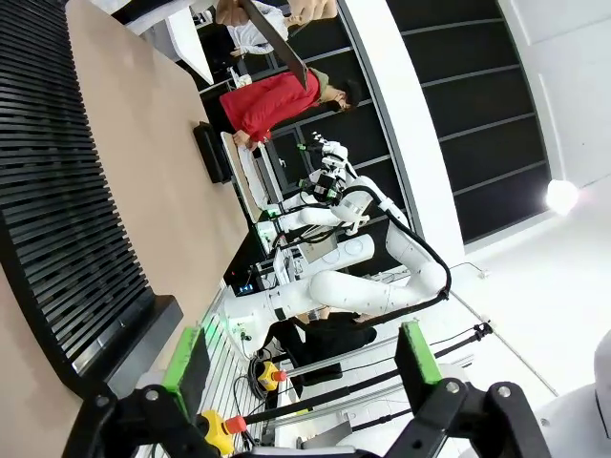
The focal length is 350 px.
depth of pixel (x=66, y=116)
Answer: 0.29 m
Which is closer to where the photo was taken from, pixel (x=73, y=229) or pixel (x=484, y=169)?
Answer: pixel (x=73, y=229)
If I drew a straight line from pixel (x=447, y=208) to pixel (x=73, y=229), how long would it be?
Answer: 5.28 m
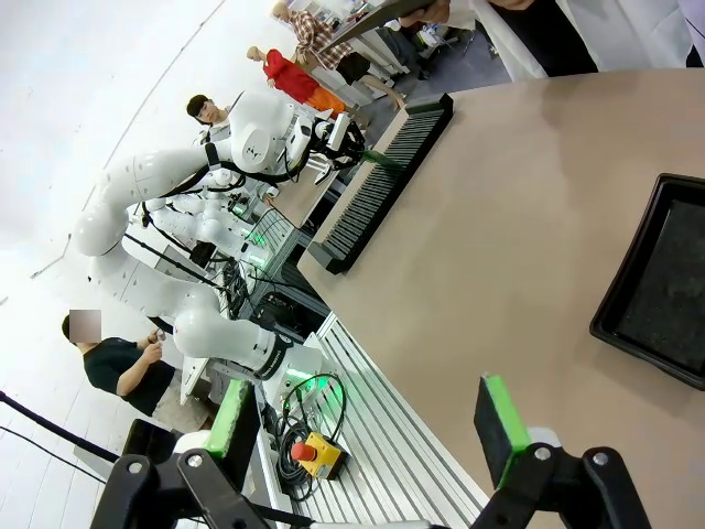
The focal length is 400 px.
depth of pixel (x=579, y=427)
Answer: 0.31 m
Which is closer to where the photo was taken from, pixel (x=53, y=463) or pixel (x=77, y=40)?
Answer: pixel (x=53, y=463)
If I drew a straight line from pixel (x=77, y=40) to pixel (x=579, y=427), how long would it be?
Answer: 5.57 m
